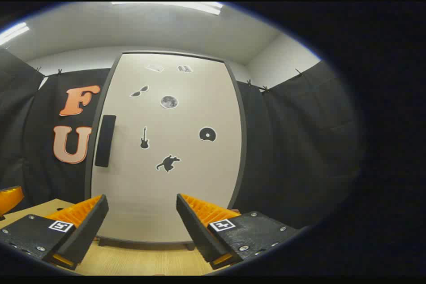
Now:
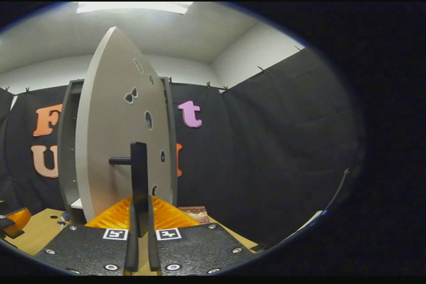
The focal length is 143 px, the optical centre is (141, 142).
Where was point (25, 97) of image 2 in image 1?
[57, 78]
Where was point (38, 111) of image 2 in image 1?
[69, 91]
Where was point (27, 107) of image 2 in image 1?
[58, 87]
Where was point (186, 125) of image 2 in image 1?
hidden
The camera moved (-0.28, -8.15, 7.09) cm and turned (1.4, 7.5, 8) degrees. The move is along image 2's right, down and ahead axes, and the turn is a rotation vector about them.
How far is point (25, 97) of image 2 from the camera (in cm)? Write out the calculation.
Same point in image 1: (57, 78)
Lens distortion: too large to triangulate
Estimated depth ≈ 85.9 cm
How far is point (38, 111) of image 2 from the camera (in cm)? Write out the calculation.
Same point in image 1: (69, 91)
Lens distortion: too large to triangulate
Estimated depth ≈ 87.1 cm
